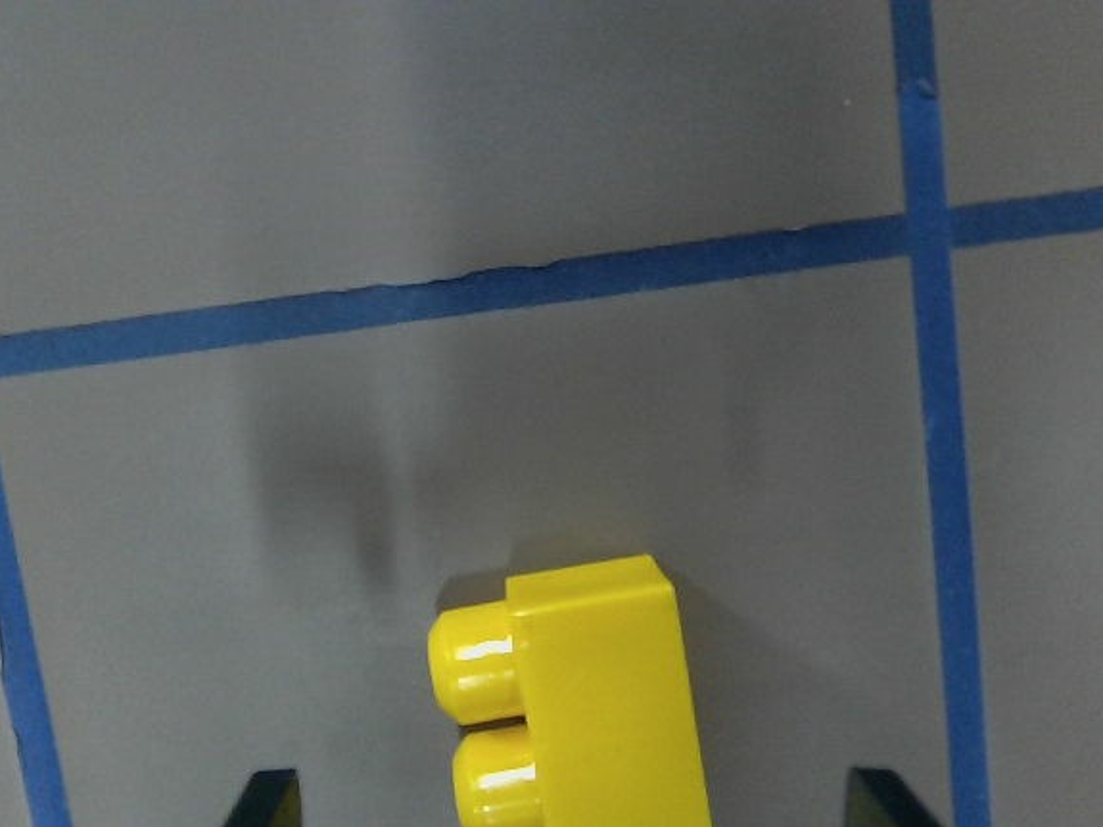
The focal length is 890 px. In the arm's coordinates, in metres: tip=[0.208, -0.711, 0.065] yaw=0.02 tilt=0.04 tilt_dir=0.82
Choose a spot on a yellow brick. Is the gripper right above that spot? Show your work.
Yellow brick: pixel (612, 710)
Going straight down, the gripper lands at: (562, 710)
Error right in the image ≈ 0.011 m
Error up in the image ≈ -0.001 m
Image right, in the arm's axes = (cos(yaw), sin(yaw)) = (cos(0.02), sin(0.02)) = (1.000, 0.020)
Image up, in the arm's axes = (-sin(yaw), cos(yaw)) = (-0.020, 1.000)
Move = error right × image right + error up × image up = 0.011 × (1.000, 0.020) + (-0.001) × (-0.020, 1.000) = (0.011, -0.001) m
New position = tip + move = (0.208, -0.711) + (0.011, -0.001) = (0.219, -0.712) m
Distance to move = √(0.011² + (-0.001)²) = 0.011 m
Lined up (within 0.02 m)? 0.011 < 0.02, so yes
